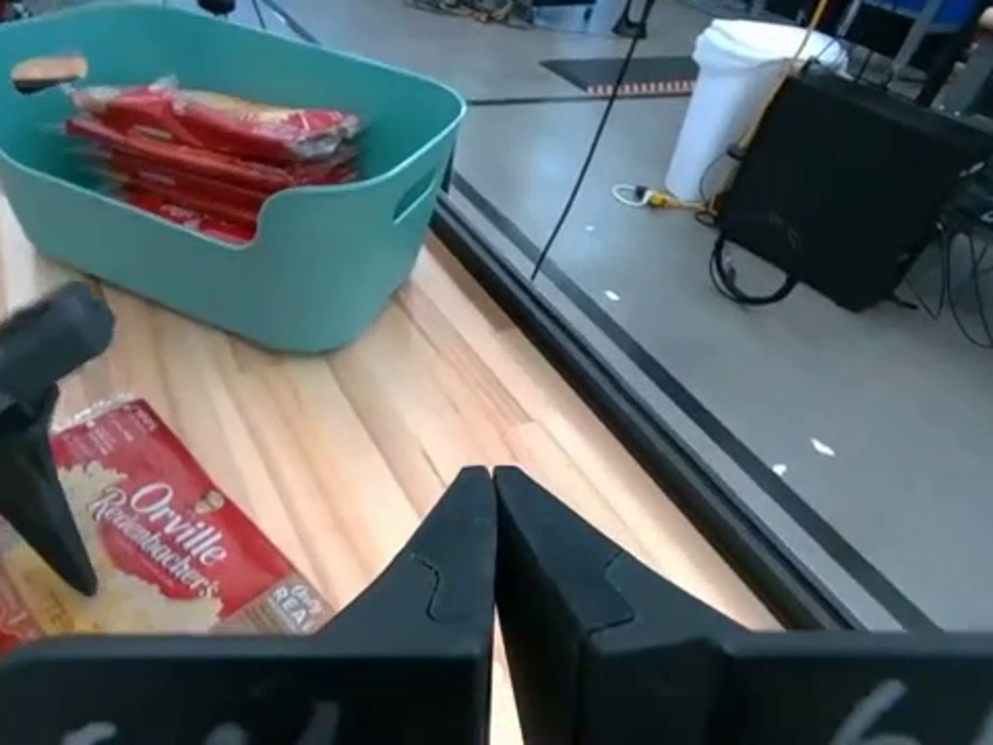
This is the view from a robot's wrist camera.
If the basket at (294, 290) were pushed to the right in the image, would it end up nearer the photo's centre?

yes

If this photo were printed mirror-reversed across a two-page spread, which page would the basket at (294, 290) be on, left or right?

right

